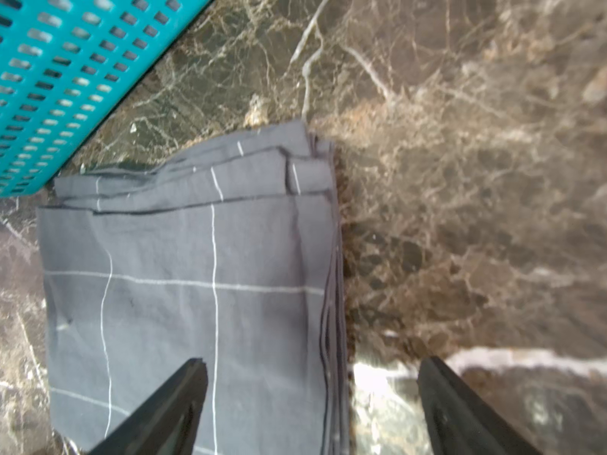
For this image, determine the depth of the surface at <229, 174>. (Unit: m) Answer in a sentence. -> The estimated depth of the surface at <229, 174> from the camera is 0.145 metres.
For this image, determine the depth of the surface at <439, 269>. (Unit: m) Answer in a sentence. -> The estimated depth of the surface at <439, 269> from the camera is 0.109 metres.
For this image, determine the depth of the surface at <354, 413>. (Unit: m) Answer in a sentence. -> The estimated depth of the surface at <354, 413> from the camera is 0.123 metres.
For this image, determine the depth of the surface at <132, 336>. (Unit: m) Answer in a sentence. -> The estimated depth of the surface at <132, 336> from the camera is 0.163 metres.
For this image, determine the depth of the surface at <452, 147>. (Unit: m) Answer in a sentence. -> The estimated depth of the surface at <452, 147> from the camera is 0.107 metres.
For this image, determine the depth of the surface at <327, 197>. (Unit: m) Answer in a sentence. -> The estimated depth of the surface at <327, 197> from the camera is 0.125 metres.
